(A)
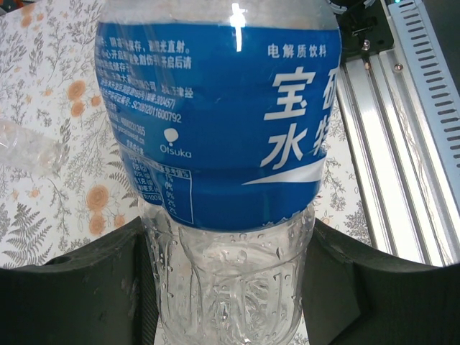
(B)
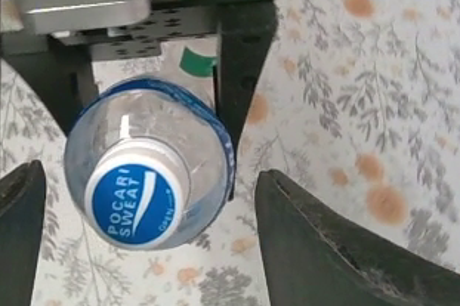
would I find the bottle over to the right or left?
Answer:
left
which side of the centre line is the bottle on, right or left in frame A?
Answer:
left
